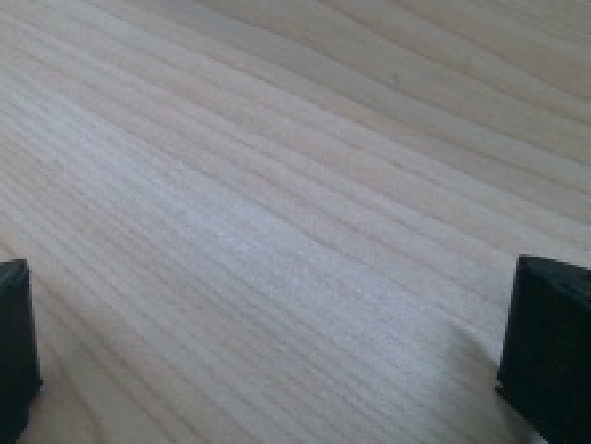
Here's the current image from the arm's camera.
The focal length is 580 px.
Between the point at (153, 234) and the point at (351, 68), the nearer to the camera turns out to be the point at (153, 234).
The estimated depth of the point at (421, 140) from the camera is thirteen centimetres.
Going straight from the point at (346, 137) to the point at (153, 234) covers five centimetres.
